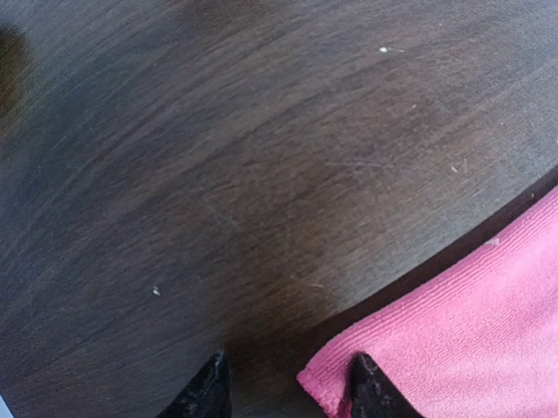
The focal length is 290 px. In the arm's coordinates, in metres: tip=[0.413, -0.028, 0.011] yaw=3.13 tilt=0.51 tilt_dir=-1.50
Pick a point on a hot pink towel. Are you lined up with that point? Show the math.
Hot pink towel: pixel (466, 346)
Where the gripper would land: (290, 366)
Offset right in the image ≈ 0.066 m
Offset up in the image ≈ 0.005 m
Image right, in the arm's axes = (cos(yaw), sin(yaw)) = (cos(3.13), sin(3.13)) = (-1.000, 0.012)
Image up, in the arm's axes = (-sin(yaw), cos(yaw)) = (-0.012, -1.000)
Move = offset right · image right + offset up · image up = 0.066 · (-1.000, 0.012) + 0.005 · (-0.012, -1.000) = (-0.066, -0.004) m
Target = tip + move = (0.413, -0.028) + (-0.066, -0.004) = (0.347, -0.032) m
Length of the move = √((-0.066)² + (-0.004)²) = 0.066 m
Lined up (within 0.02 m)? 0.066 ≥ 0.02, so no
